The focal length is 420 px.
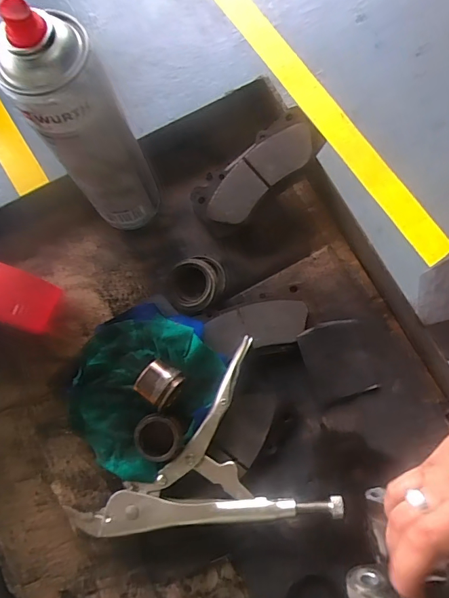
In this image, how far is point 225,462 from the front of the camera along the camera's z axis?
0.374m

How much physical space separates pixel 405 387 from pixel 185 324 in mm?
220

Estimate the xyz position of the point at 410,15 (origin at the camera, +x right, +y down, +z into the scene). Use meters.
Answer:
(0.621, -0.949, 1.396)

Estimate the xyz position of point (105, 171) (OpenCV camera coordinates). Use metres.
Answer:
(-0.096, -0.103, 0.340)

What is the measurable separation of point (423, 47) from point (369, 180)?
49.3cm

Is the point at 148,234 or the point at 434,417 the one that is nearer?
the point at 434,417

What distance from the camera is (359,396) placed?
39.7 cm

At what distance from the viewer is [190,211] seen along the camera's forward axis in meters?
0.447

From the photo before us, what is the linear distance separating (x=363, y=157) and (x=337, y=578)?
1.275m

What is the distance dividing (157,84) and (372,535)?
4.784 ft

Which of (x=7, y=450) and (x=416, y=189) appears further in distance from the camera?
(x=416, y=189)

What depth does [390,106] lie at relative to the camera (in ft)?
4.516

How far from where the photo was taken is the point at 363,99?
4.495ft

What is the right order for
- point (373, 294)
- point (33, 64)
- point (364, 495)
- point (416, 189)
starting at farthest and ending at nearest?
point (416, 189), point (373, 294), point (364, 495), point (33, 64)

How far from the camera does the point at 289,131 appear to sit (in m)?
0.412

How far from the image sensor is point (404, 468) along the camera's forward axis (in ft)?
1.252

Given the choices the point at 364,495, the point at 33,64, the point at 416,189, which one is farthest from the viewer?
the point at 416,189

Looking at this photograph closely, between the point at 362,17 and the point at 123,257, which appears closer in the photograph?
the point at 123,257

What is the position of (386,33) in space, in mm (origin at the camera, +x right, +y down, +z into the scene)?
(535, -874, 1375)

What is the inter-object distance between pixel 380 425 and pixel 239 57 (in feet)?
4.630

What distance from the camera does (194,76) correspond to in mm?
1439

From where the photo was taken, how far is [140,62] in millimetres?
1444

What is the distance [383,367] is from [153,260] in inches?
10.03
